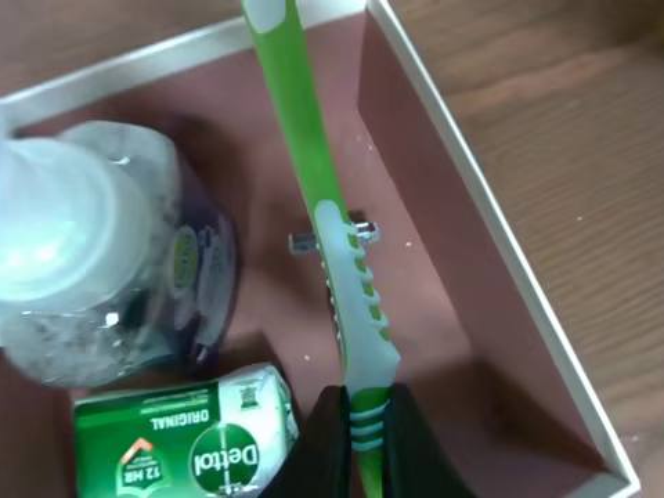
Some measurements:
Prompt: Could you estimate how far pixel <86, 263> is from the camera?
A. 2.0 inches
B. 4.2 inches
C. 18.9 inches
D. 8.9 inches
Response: B

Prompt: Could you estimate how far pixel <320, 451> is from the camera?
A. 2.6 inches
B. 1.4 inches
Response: A

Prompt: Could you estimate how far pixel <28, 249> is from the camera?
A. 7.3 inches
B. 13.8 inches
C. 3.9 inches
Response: C

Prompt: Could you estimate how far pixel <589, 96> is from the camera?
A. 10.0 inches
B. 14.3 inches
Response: A

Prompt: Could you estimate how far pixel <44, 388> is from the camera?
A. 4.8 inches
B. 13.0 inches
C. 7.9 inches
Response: C

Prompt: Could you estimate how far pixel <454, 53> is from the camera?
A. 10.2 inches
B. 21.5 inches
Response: A

